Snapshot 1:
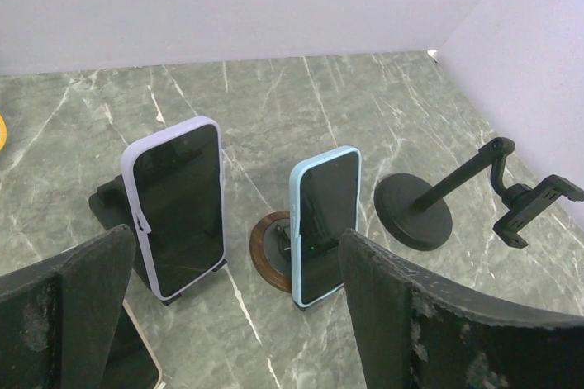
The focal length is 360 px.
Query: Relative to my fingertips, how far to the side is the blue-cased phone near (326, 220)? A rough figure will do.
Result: Right 7 cm.
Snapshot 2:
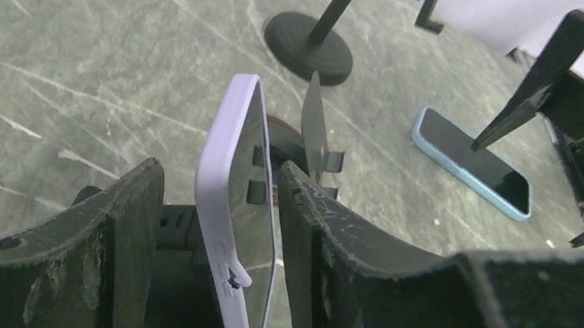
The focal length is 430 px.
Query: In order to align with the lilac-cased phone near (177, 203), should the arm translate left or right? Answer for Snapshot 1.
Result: Left.
